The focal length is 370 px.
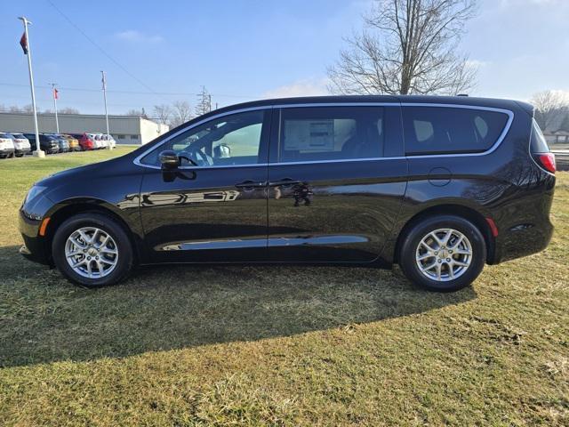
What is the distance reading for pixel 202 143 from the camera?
11.5 ft

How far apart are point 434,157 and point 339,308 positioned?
160 centimetres

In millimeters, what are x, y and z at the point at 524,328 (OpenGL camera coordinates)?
(1873, -900, -2916)

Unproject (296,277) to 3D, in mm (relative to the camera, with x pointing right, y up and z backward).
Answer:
(124, -665, -3850)

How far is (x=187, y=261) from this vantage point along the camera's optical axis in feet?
11.6

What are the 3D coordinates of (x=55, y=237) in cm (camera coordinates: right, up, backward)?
(-212, -22, -345)

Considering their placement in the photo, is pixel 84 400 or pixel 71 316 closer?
pixel 84 400

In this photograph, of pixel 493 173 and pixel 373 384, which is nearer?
pixel 373 384

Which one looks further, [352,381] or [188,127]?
[188,127]

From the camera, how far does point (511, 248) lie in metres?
3.46

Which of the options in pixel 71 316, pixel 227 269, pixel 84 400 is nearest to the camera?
pixel 84 400

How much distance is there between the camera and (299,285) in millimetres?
3676

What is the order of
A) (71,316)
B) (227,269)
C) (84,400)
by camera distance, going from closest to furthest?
1. (84,400)
2. (71,316)
3. (227,269)

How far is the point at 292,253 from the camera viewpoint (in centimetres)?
350

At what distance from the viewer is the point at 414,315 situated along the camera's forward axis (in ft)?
10.2

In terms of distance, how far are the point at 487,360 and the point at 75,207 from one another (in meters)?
3.64

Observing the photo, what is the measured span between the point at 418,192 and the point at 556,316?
150 centimetres

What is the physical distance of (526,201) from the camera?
3.39m

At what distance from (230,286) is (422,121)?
2.40 metres

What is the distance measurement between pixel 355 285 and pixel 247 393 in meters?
1.80

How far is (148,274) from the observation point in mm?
3902

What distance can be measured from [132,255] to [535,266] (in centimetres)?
432

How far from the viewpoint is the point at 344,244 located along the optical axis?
3.45m
